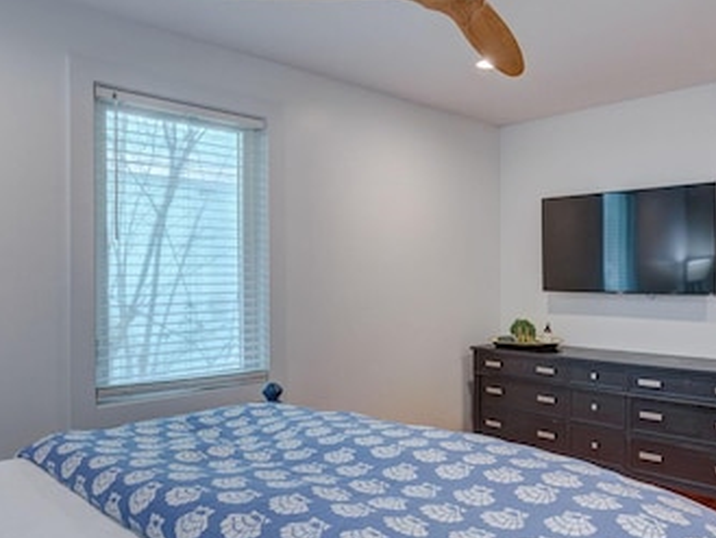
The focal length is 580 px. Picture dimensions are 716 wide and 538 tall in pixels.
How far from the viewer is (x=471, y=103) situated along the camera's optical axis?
3829mm

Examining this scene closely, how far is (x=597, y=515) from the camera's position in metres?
1.14

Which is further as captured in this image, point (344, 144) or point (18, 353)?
point (344, 144)

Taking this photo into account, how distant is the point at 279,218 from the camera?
3.16 meters

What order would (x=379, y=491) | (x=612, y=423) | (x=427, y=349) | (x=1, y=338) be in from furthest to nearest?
(x=427, y=349) > (x=612, y=423) > (x=1, y=338) > (x=379, y=491)

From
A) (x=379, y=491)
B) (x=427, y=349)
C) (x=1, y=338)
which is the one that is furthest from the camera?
(x=427, y=349)

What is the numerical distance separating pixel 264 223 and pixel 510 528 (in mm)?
2286

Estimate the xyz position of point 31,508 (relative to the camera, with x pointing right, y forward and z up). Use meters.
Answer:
(-0.79, 1.50, -0.59)

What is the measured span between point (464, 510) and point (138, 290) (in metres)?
2.04

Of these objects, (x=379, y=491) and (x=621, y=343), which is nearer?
(x=379, y=491)

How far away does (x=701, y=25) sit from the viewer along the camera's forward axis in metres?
2.52

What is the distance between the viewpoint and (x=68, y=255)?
2.57 metres

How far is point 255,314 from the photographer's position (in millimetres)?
3133

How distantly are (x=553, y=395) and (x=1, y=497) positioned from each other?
9.39ft

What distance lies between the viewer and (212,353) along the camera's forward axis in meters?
2.99

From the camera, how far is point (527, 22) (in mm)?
2570

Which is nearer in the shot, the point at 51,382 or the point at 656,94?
the point at 51,382

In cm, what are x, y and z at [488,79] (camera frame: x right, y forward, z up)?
(77, 332, 109)

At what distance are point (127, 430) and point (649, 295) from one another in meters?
3.00

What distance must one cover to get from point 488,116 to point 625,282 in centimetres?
153

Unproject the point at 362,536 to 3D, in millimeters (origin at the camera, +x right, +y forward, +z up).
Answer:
(13, 1076, -503)

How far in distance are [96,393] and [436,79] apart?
94.5 inches

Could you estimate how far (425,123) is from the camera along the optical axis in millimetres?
3907
